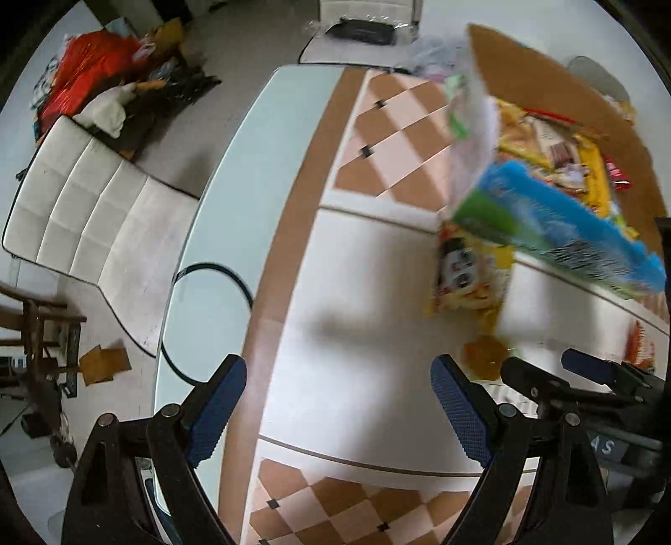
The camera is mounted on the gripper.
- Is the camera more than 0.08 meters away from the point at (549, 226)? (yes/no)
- yes
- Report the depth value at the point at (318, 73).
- ~26.3 centimeters
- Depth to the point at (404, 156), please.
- ~23.1 centimeters
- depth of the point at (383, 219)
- ~22.2 centimeters
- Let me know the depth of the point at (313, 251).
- ~22.0 centimeters
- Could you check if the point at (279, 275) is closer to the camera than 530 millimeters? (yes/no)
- yes
